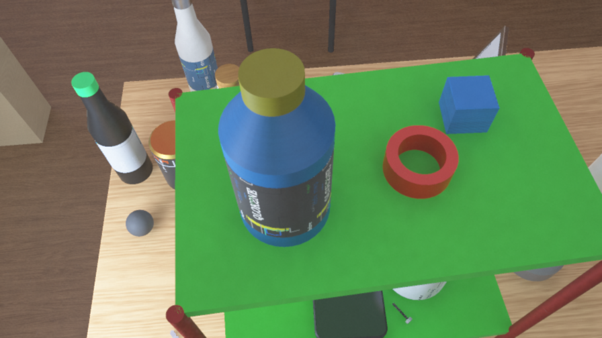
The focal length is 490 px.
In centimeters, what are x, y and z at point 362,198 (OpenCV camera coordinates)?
(4.2, 2.0, 32.9)

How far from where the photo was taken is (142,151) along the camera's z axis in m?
0.799

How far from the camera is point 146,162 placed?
82.1 centimetres

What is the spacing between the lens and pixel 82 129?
2.086 meters

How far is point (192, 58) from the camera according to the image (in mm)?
821

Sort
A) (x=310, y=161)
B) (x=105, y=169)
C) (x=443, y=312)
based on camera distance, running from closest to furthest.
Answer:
(x=310, y=161) < (x=443, y=312) < (x=105, y=169)

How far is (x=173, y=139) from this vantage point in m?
0.751

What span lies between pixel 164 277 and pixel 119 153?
20.5cm

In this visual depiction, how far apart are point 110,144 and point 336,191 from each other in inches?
20.12

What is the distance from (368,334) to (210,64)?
55.6 centimetres

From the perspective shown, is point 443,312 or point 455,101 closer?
point 455,101

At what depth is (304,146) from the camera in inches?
9.19

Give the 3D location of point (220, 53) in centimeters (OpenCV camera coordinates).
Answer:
(-38.0, -54.9, 230.5)

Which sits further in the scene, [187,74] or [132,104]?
[132,104]

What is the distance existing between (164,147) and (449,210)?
1.718ft

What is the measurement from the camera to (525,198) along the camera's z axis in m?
0.327

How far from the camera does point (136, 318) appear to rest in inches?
28.23
